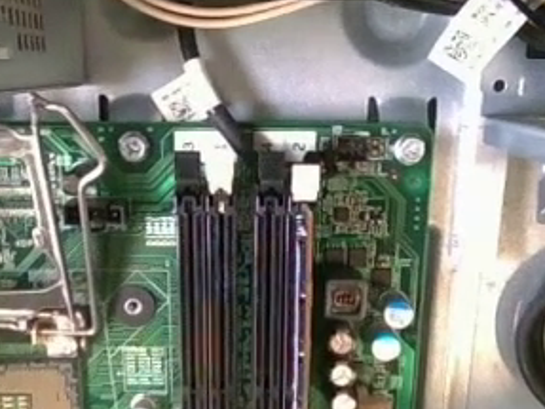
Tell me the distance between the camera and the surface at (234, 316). About 0.201 metres
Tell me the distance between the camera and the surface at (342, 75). About 0.207 metres
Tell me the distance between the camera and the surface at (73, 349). About 0.204 metres
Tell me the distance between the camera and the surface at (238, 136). About 0.192 metres
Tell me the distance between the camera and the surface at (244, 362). About 0.206 metres
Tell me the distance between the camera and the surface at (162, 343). About 0.208 metres
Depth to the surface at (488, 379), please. About 0.228 metres
